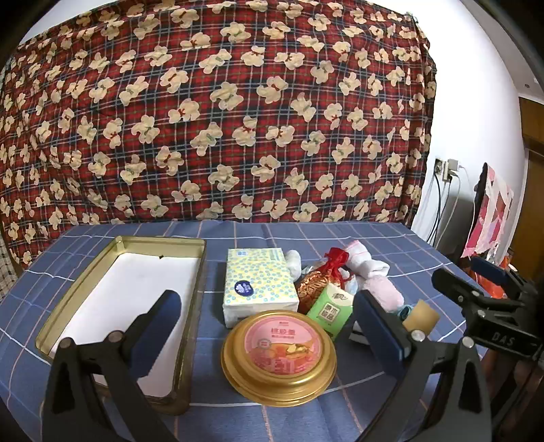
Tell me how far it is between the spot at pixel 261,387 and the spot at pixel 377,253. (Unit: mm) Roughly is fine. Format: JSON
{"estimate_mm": 442}
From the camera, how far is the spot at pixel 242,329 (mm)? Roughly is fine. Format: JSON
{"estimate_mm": 192}
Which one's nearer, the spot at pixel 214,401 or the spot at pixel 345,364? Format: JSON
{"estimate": "spot at pixel 214,401"}
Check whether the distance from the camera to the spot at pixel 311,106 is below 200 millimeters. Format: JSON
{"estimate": false}
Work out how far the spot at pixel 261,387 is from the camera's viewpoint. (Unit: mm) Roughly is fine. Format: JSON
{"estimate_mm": 141}
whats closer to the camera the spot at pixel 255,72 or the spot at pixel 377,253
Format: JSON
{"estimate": "spot at pixel 255,72"}
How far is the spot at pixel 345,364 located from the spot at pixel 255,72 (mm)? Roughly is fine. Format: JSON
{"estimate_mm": 582}
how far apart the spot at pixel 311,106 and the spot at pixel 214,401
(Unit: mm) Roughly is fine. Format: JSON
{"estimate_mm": 615}
